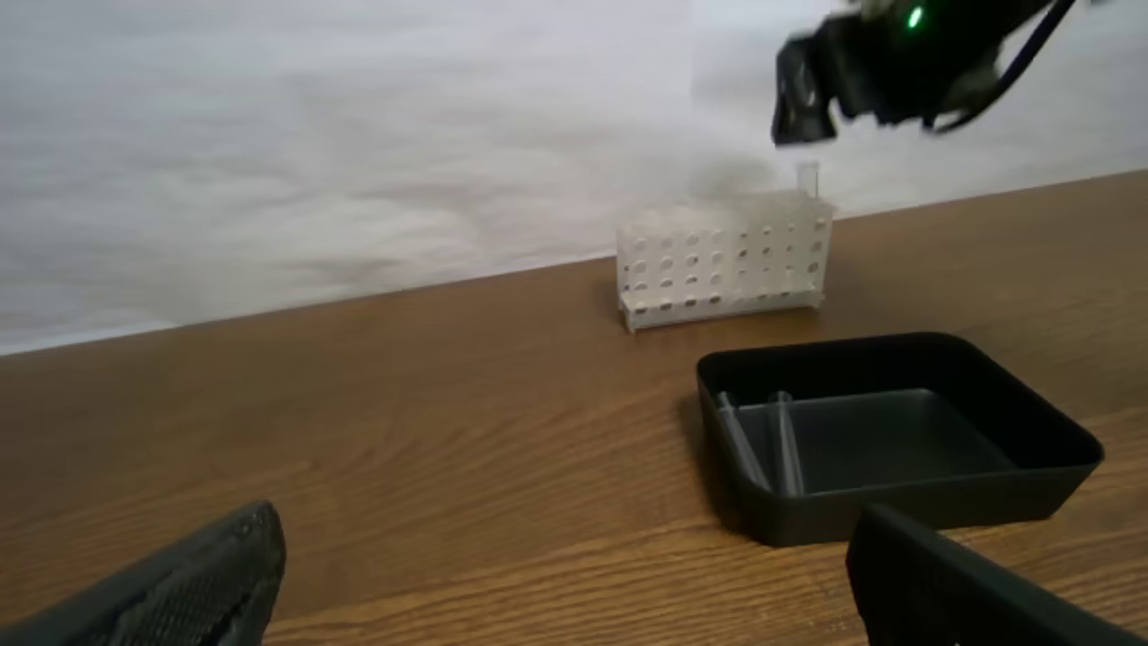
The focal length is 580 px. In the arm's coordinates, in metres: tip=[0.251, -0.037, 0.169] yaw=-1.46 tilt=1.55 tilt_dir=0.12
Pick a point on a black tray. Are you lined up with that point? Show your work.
Black tray: pixel (890, 420)
Where the gripper would land, going straight down: below the picture
Gap right in the picture ≈ 0.197 m
Gap up in the picture ≈ 0.249 m
Picture right, in the arm's axes = (cos(yaw), sin(yaw)) = (cos(-1.46), sin(-1.46)) = (0.111, -0.994)
Picture up, in the arm's axes = (-sin(yaw), cos(yaw)) = (0.994, 0.111)
Move = gap right * picture right + gap up * picture up = 0.197 * (0.111, -0.994) + 0.249 * (0.994, 0.111) = (0.269, -0.168) m
Target = tip + move = (0.251, -0.037) + (0.269, -0.168) = (0.520, -0.205) m
Length of the move = sqrt(0.269^2 + (-0.168)^2) = 0.317 m
Lined up (within 0.02 m)? 0.317 >= 0.02, so no
